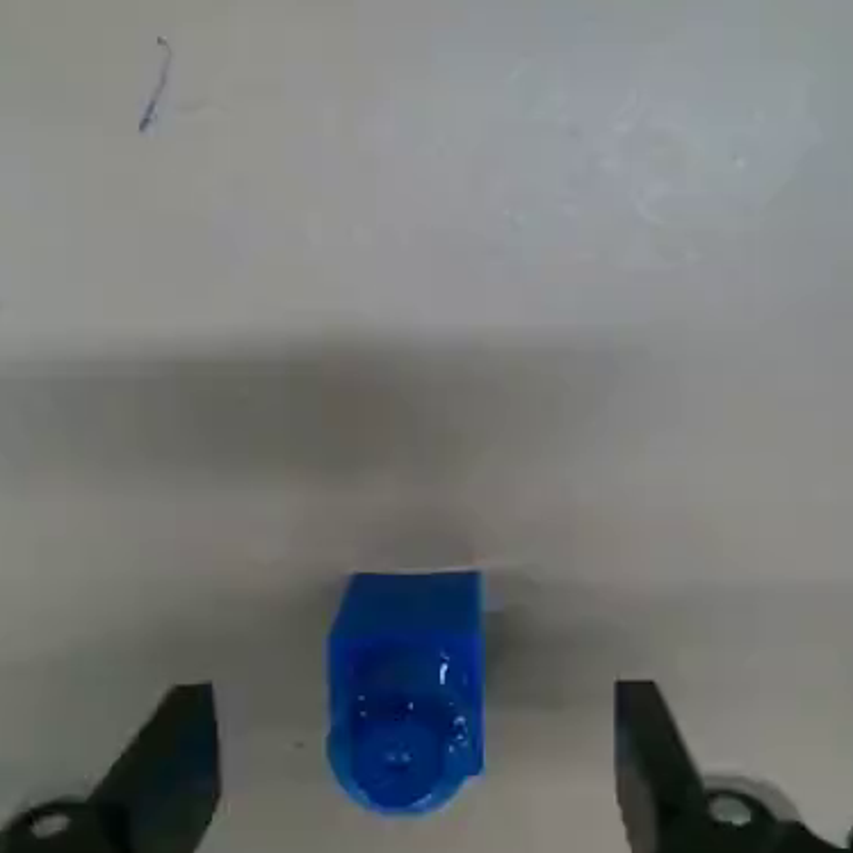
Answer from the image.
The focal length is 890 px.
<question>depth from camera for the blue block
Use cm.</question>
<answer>15.2 cm</answer>
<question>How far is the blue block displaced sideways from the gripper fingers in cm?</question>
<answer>0.3 cm to the left</answer>
